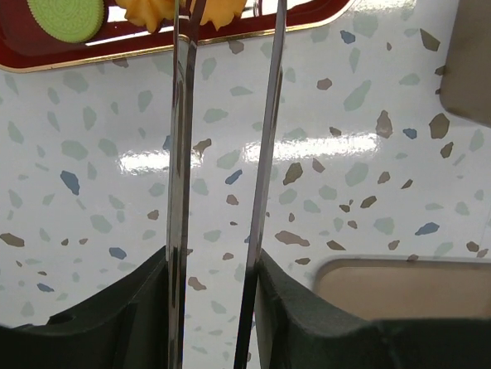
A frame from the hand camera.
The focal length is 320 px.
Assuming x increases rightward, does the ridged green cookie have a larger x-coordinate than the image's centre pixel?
No.
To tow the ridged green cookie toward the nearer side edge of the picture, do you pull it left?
Yes.
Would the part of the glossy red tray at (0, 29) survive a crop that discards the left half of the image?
No.
